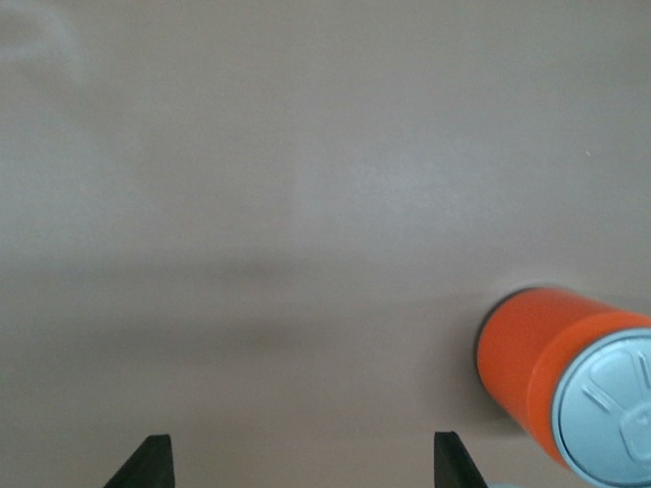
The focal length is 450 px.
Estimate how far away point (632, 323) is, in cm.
42.0
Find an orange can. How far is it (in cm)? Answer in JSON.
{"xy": [597, 378], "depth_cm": 41.3}
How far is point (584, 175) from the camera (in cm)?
58.3
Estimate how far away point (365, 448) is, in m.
0.639
